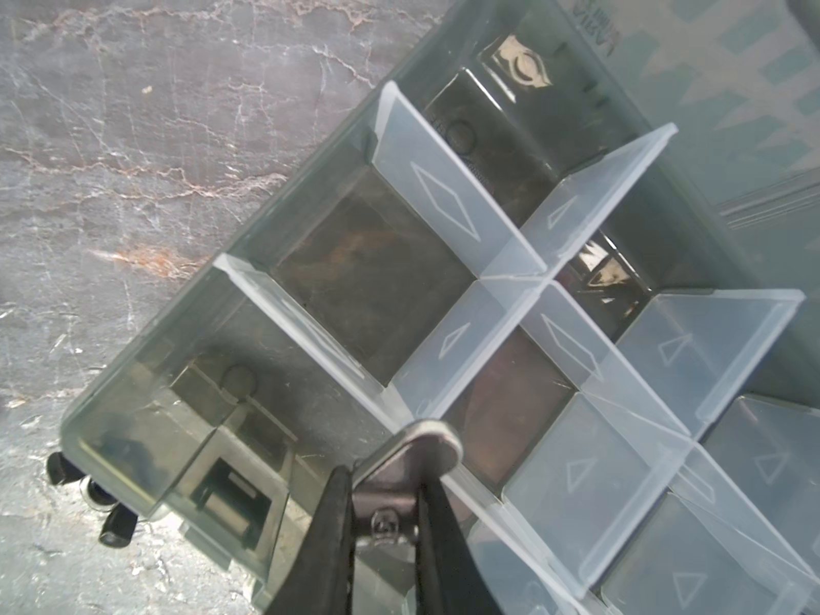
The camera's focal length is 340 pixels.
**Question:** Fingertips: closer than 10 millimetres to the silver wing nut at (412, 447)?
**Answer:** Nope.

